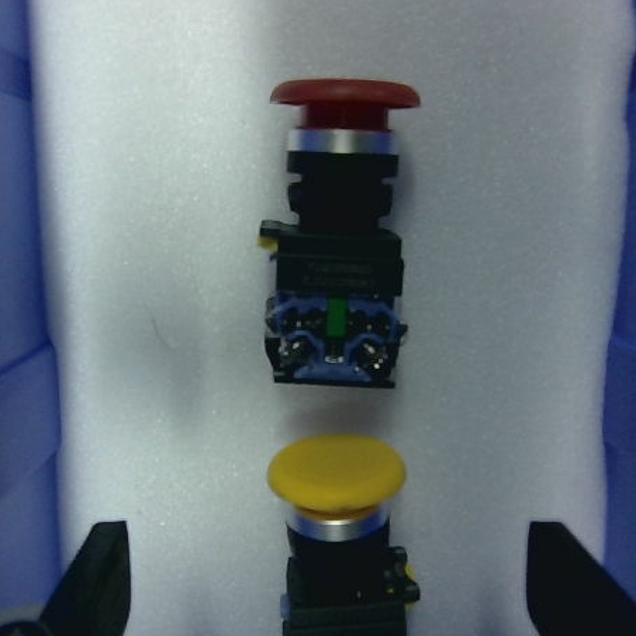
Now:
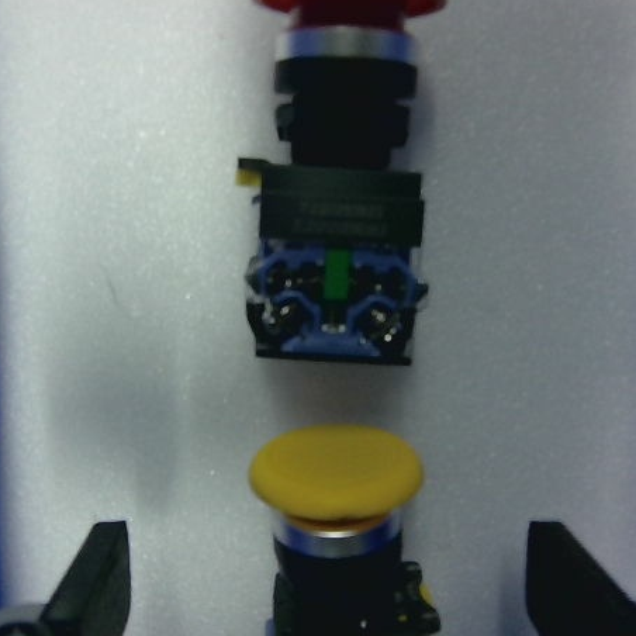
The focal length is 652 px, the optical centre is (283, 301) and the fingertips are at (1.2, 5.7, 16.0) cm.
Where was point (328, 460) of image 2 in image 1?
[330, 464]
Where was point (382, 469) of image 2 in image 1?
[372, 470]
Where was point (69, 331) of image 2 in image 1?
[120, 359]
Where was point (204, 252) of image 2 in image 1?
[229, 294]
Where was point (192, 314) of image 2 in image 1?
[219, 345]
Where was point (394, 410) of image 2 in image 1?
[384, 422]
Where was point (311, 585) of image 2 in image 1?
[317, 563]
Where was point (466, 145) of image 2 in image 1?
[440, 207]
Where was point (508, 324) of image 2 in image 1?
[476, 350]
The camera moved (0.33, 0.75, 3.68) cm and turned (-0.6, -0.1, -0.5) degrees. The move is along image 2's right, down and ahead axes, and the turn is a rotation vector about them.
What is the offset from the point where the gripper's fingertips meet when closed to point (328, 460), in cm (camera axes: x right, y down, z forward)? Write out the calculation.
Same point in image 1: (330, 464)
Lens distortion: small
With the camera's turn undone = (330, 464) rotated by (0.6, 0.1, 0.5) degrees = (330, 457)
Disparity in y = 457 - 460 = -3 px, too small to triangulate
Estimated depth ≈ 14.7 cm
Right of the camera = (x - centre x) · depth / focal length = (328 - 283) · 14.7 / 652 = 1.0 cm
Down from the camera = (y - centre y) · depth / focal length = (460 - 301) · 14.7 / 652 = 3.6 cm
Offset = (right, down, depth) - fingertips = (1.0, 3.6, 14.7) - (1.2, 5.7, 16.0) = (-0.2, -2.1, -1.3) cm
Would closing now pinch that exact spot? no
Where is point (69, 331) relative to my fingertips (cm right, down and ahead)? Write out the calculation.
Same point in image 1: (120, 359)
Lens distortion: small
With the camera's turn undone = (120, 359) rotated by (0.6, 0.1, 0.5) degrees = (121, 351)
Disparity in x = 121 - 69 = 52 px
Pixels from centre = 121 - 283 = -162 px
Depth = (focal length · move right - pixels from centre · move ahead) / disparity = (652 · 0.33 - (-162) · 3.68) / 52 = (215.16 - (-596.16)) / 52 = 811.32 / 52 = 15.6 cm
Right of the camera = (x - centre x) · depth / focal length = (69 - 283) · 15.6 / 652 = -5.1 cm
Down from the camera = (y - centre y) · depth / focal length = (331 - 301) · 15.6 / 652 = 0.7 cm
Offset = (right, down, depth) - fingertips = (-5.1, 0.7, 15.6) - (1.2, 5.7, 16.0) = (-6.3, -5.0, -0.4) cm
Would closing now pinch that exact spot? no
